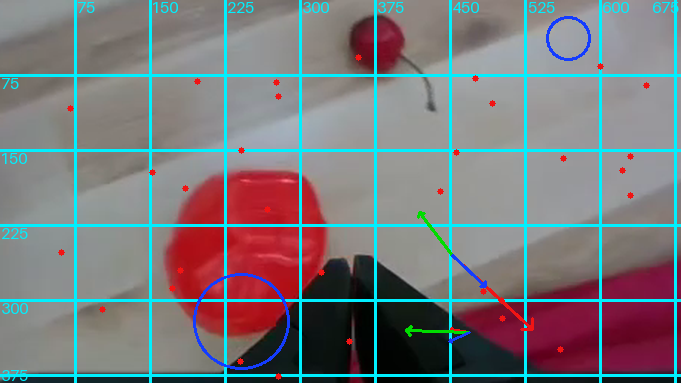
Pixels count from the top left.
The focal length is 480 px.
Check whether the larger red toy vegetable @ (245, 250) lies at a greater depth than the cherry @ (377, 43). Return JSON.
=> {"estimate": false}
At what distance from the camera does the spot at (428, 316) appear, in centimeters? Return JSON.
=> {"estimate_cm": 7.6}
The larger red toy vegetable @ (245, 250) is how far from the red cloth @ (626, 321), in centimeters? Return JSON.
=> {"estimate_cm": 16.5}
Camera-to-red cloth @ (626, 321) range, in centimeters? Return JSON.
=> {"estimate_cm": 20.8}
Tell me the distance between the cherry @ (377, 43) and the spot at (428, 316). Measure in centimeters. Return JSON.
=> {"estimate_cm": 14.4}
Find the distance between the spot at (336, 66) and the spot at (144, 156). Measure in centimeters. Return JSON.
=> {"estimate_cm": 8.9}
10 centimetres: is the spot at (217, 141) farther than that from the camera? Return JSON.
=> {"estimate": true}
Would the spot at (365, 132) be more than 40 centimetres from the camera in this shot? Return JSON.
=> {"estimate": false}
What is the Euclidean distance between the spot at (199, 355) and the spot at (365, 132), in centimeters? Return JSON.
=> {"estimate_cm": 11.4}
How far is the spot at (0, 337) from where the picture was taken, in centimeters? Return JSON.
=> {"estimate_cm": 17.8}
